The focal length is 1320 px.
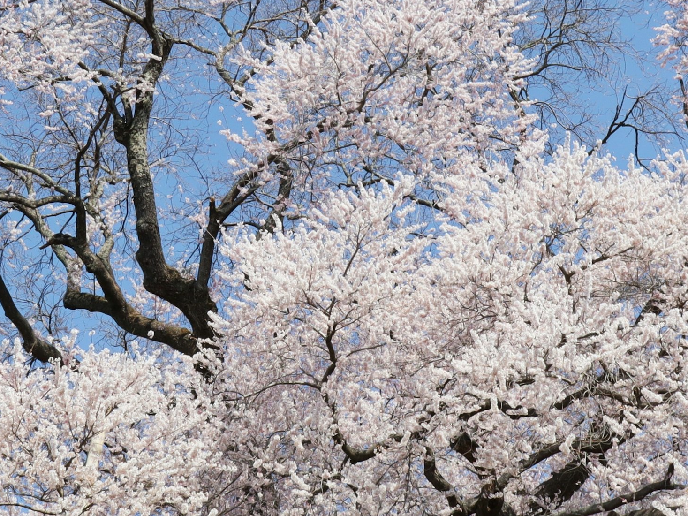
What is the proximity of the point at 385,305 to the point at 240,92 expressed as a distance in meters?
4.37

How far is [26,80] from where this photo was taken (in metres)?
15.4

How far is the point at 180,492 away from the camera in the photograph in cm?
1149

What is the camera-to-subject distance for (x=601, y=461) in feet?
39.7

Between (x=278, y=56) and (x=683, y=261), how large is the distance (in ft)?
16.0

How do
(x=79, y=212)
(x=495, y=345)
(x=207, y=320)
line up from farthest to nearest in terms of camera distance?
(x=79, y=212)
(x=207, y=320)
(x=495, y=345)

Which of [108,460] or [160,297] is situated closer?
[108,460]

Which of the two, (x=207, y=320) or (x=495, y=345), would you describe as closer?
(x=495, y=345)

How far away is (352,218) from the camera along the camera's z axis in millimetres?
11320

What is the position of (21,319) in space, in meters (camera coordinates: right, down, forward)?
(-3.72, 0.71, 15.42)

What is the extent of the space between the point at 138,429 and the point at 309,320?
2.55m

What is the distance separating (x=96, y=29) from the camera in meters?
16.1

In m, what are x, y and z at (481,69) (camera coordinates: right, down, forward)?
(1.61, -2.20, 15.32)

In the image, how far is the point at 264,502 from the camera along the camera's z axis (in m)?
12.4

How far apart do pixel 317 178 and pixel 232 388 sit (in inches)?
115

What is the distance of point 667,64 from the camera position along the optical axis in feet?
55.8

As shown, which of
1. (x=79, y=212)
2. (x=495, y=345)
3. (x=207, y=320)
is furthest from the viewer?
(x=79, y=212)

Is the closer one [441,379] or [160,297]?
[441,379]

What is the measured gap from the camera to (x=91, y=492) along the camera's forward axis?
36.2ft

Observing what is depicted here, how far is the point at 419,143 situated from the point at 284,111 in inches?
59.0

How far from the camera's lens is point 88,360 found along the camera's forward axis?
473 inches

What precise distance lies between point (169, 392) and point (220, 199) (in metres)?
3.31

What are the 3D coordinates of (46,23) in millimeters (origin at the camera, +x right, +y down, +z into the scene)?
(-3478, -2743, 15584)
